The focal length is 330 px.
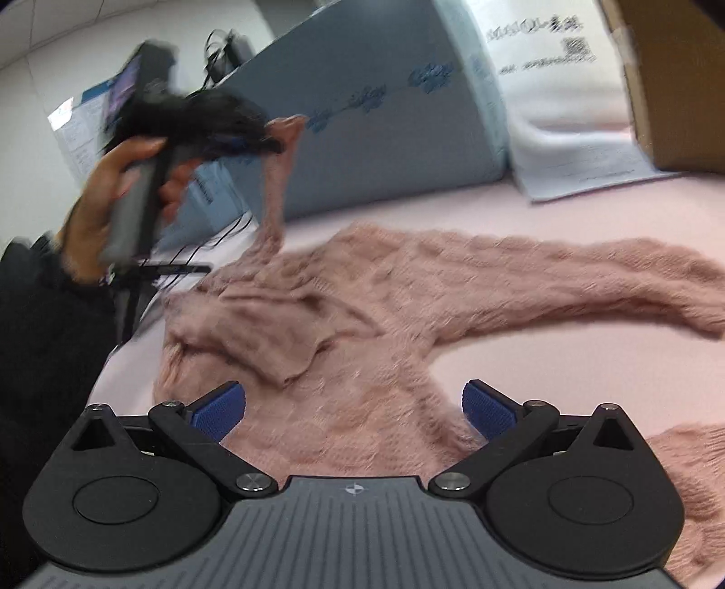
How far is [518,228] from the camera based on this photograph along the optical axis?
0.27 metres

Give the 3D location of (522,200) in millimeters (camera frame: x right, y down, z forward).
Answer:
(173, -103, 302)

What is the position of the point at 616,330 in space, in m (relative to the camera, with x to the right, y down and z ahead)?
(0.146, 0.016, 0.144)

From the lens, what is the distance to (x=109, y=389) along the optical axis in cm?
36.3

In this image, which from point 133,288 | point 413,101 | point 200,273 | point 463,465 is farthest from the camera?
point 200,273

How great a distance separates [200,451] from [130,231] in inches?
8.14

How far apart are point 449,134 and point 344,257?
203 millimetres

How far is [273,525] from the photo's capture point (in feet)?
0.15

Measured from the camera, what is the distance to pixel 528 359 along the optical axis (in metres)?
0.16

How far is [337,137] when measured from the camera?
42.3 cm

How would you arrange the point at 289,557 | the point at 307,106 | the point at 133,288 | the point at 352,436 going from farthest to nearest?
the point at 133,288 > the point at 307,106 > the point at 352,436 > the point at 289,557

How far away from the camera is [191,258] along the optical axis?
0.72 metres

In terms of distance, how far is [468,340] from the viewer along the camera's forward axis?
19.2cm

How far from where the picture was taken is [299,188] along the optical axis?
525mm

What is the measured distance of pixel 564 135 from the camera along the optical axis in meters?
0.40

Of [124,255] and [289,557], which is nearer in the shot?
[289,557]

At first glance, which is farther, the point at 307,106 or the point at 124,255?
the point at 307,106

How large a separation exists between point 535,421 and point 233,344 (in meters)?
0.23

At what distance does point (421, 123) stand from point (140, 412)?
1.455ft

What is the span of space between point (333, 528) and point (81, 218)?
0.888 feet

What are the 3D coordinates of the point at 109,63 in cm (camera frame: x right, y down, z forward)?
(-186.7, -184.6, 158.2)

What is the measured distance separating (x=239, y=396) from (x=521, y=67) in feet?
2.00

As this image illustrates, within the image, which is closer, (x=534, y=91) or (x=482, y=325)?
(x=482, y=325)
